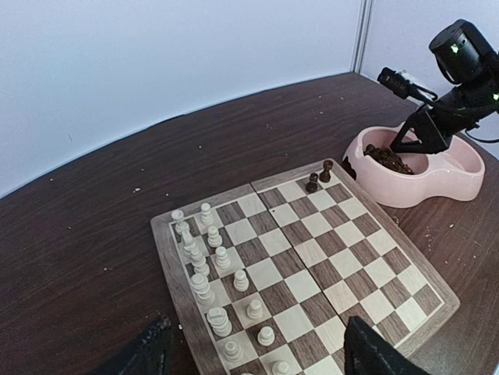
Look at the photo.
<question>How much further along its pointing direction must the tool tip go to reach the level of the dark pawn seen at (310,187)? Report lengths in m.</question>
<answer>approx. 0.261 m</answer>
<question>Would the gripper have to move left or right to meet the pink bowl seen at (451,173)?</question>
<answer>right</answer>
<question>Is the board seen at (323,255) sitting left or right of the fingertips?</question>
<answer>right</answer>
